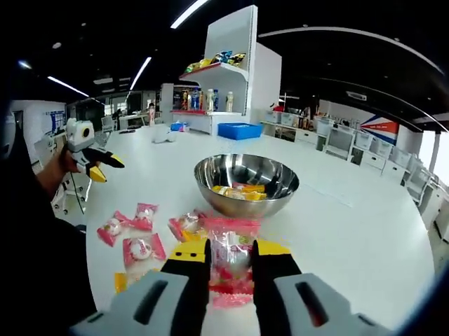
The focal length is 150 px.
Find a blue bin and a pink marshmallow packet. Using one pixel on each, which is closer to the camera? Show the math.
Blue bin: at (240, 130), depth ≈ 92.2 cm
Pink marshmallow packet: at (228, 234), depth ≈ 10.7 cm
Comparison: 10.7 < 92.2
Closer: pink marshmallow packet
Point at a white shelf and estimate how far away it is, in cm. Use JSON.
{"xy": [237, 85], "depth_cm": 110.9}
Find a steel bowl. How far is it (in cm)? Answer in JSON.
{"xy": [245, 183], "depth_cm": 34.7}
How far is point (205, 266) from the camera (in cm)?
6.9
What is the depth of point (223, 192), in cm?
30.4
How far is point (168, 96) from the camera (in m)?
6.465
